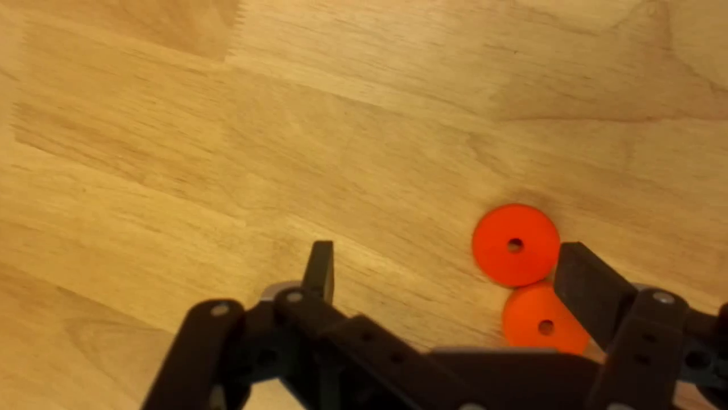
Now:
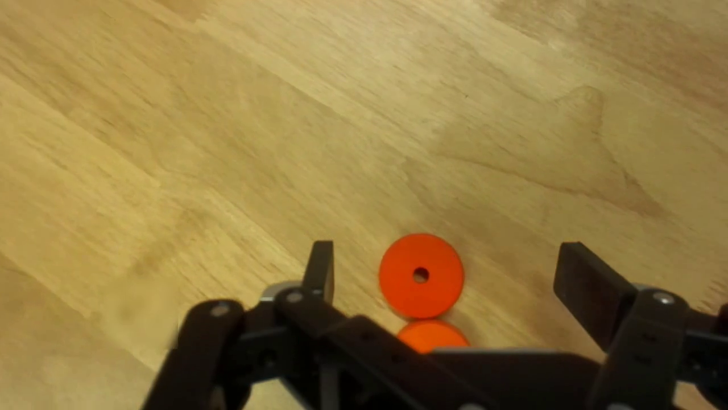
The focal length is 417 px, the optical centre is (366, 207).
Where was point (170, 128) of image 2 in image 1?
[236, 169]
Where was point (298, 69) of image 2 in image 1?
[336, 76]
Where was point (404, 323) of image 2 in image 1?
[508, 292]
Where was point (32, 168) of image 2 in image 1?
[131, 238]
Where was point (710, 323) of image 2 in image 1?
on the gripper
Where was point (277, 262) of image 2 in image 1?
[373, 266]
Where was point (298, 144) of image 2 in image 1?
[359, 150]
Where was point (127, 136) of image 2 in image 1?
[201, 188]
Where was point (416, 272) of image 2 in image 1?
[509, 243]
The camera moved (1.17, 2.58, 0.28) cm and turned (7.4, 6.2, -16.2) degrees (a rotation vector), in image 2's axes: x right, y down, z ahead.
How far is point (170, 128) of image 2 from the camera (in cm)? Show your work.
Same point in image 1: (236, 169)
Lens distortion: small
Corrected for the turn = (236, 169) rotated by (-7.4, -6.2, 16.2) degrees = (195, 180)
Disparity in y = 180 − 128 = 52 px
Pixels from centre = 180 − 207 = -27 px
Depth = (focal length × move down − pixels from centre × move ahead) ÷ disparity = (417 × 2.58 − (-27) × 0.28) ÷ 52 = (1075.86 − (-7.56)) ÷ 52 = 1083.42 ÷ 52 = 20.8 cm
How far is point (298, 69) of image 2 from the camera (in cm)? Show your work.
Same point in image 1: (336, 76)
Lens distortion: small
Corrected for the turn = (336, 76) rotated by (-7.4, -6.2, 16.2) degrees = (322, 122)
Disparity in y = 122 − 69 = 53 px
Pixels from centre = 122 − 207 = -85 px
Depth = (focal length × move down − pixels from centre × move ahead) ÷ disparity = (417 × 2.58 − (-85) × 0.28) ÷ 53 = (1075.86 − (-23.8)) ÷ 53 = 1099.66 ÷ 53 = 20.7 cm
